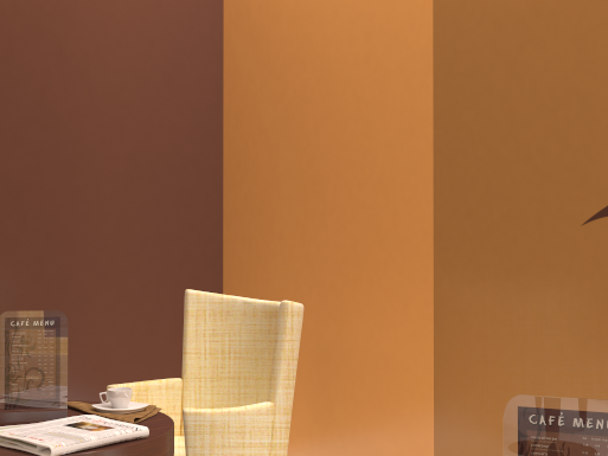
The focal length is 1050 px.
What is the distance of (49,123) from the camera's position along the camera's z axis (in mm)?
4709

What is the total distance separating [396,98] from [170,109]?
134cm

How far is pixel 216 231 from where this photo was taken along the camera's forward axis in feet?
17.3

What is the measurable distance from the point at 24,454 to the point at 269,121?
2.54 meters

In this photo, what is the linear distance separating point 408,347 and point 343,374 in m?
0.44

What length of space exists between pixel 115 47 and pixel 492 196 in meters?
2.05

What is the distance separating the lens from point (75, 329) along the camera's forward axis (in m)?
4.80

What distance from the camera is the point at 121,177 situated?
4935 millimetres

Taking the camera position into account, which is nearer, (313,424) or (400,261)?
(400,261)

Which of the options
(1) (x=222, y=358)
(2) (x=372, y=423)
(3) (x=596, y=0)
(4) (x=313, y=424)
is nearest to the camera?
(3) (x=596, y=0)

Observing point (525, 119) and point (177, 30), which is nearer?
point (525, 119)

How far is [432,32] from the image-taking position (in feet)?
13.3

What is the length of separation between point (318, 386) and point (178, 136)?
1.41 metres

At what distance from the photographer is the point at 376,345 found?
14.2 feet

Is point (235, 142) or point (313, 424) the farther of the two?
point (235, 142)

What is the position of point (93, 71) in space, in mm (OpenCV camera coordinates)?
(-982, -728, 4840)

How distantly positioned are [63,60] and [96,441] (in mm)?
2432

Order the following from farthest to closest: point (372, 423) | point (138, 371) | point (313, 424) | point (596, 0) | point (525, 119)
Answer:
point (138, 371)
point (313, 424)
point (372, 423)
point (525, 119)
point (596, 0)

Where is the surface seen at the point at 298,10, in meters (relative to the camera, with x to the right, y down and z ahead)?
(-0.03, -0.99, 4.76)

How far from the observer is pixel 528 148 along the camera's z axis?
3.68m

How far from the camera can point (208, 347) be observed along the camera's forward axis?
4.08 meters

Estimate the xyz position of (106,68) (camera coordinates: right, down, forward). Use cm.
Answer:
(-93, -75, 488)

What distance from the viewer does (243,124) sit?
5.13 m
